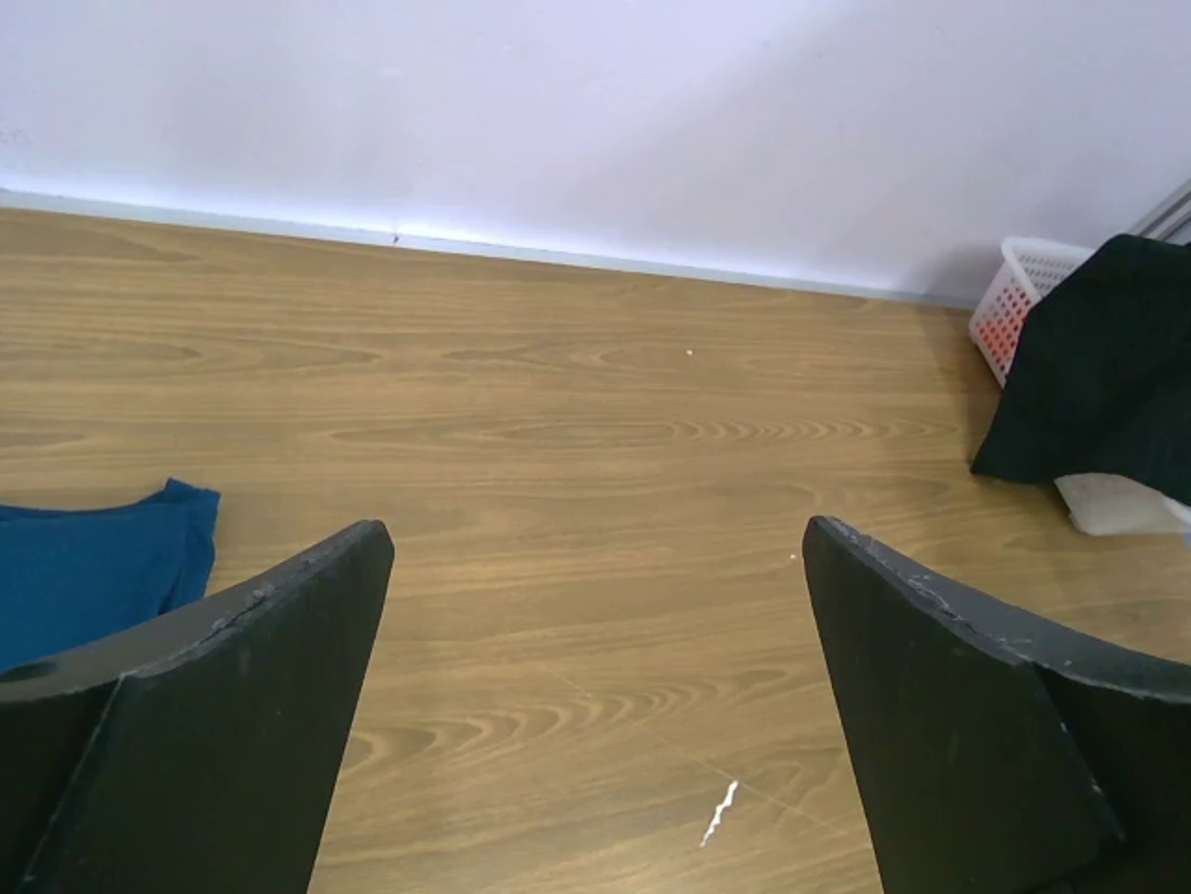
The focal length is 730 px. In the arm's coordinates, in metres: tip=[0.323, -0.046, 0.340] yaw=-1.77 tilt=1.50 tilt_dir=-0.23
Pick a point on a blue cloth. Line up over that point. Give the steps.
Blue cloth: at (93, 568)
Where the gripper would land: (418, 793)
Gap right in the picture ≈ -0.191 m
Gap up in the picture ≈ 0.100 m
Picture right, in the arm's axes = (cos(yaw), sin(yaw)) = (cos(-1.77), sin(-1.77)) = (-0.198, -0.980)
Picture up, in the arm's axes = (-sin(yaw), cos(yaw)) = (0.980, -0.198)
Move = gap right * picture right + gap up * picture up = -0.191 * (-0.198, -0.980) + 0.100 * (0.980, -0.198) = (0.136, 0.167) m
Goal = tip + move = (0.323, -0.046) + (0.136, 0.167) = (0.459, 0.121) m
Distance to move = sqrt(0.136^2 + 0.167^2) = 0.215 m
Lined up before the move (within 0.02 m)? 0.215 >= 0.02, so no
